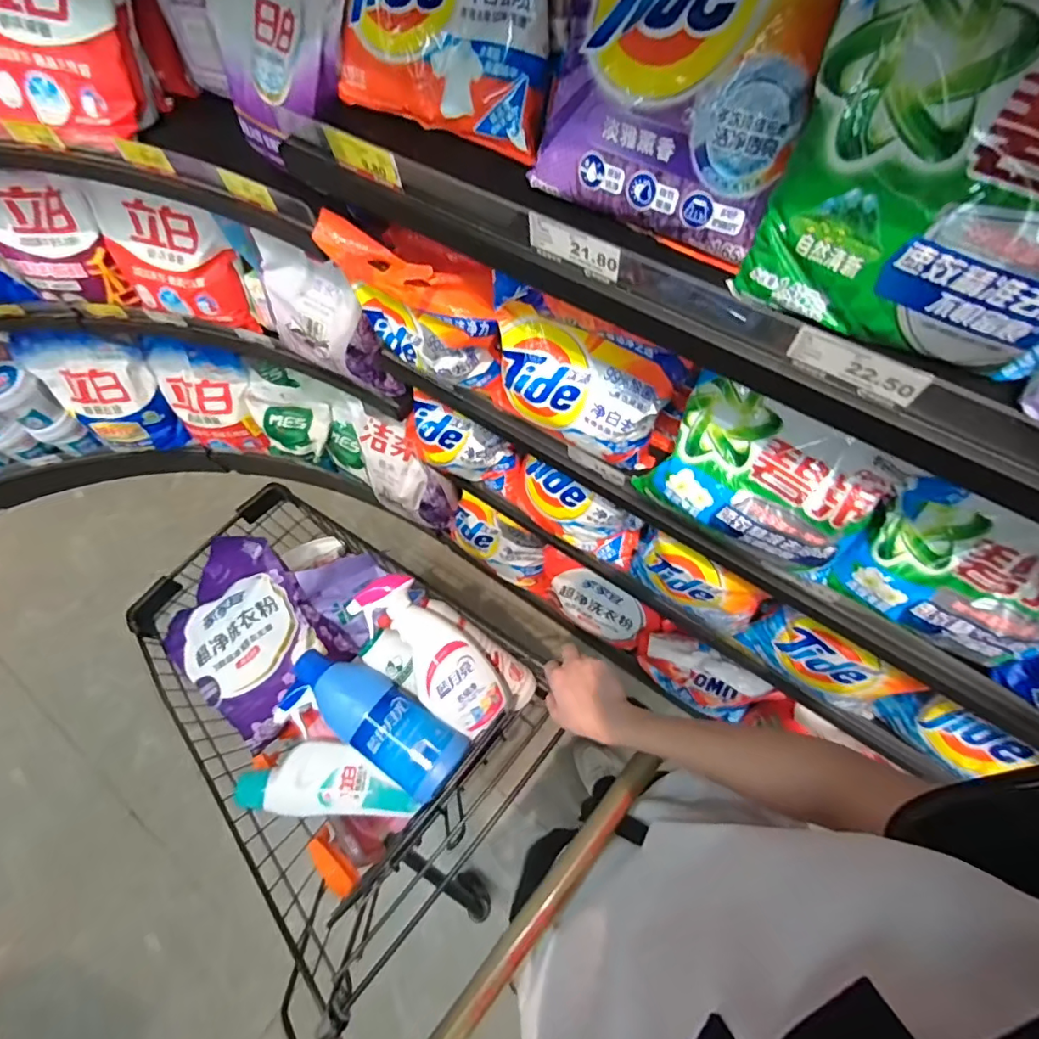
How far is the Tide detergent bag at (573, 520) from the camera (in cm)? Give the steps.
Edge pixels: (491, 472), (632, 556)
Actual size ≈ 30.2 cm
Size in pixels = √((632 − 491)² + (556 − 472)²) = 164 px
Focal length ≈ 520 px
Depth = focal length × actual size / size in pixels = 520 × 30.2 / 164 = 95.8 cm
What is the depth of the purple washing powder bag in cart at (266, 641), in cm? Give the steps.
Edge pixels: (222, 536), (342, 659)
Actual size ≈ 26.7 cm
Size in pixels = √((342 − 222)² + (659 − 536)²) = 172 px
Depth = focal length × actual size / size in pixels = 520 × 26.7 / 172 = 80.7 cm
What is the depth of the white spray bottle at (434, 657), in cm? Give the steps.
Edge pixels: (374, 581), (491, 724)
Actual size ≈ 25.2 cm
Size in pixels = √((491 − 374)² + (724 − 581)²) = 185 px
Depth = focal length × actual size / size in pixels = 520 × 25.2 / 185 = 70.8 cm
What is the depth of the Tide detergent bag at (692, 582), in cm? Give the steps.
Edge pixels: (638, 549), (753, 619)
Actual size ≈ 22.5 cm
Size in pixels = √((753 − 638)² + (619 − 549)²) = 135 px
Depth = focal length × actual size / size in pixels = 520 × 22.5 / 135 = 86.7 cm
